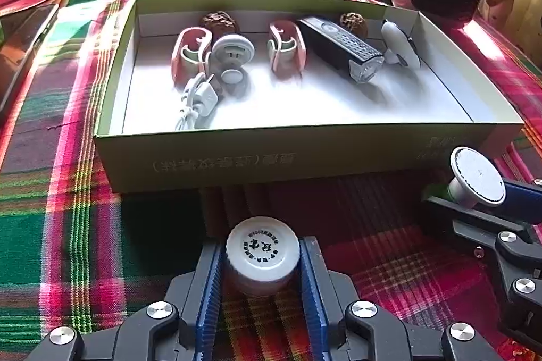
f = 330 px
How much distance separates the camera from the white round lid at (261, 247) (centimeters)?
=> 11.3 centimeters.
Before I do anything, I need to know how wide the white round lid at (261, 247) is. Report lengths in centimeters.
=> 2.6 centimeters.
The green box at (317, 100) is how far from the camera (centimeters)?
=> 19.7 centimeters.
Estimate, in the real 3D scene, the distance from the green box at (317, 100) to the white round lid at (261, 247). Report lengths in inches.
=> 4.5 inches.
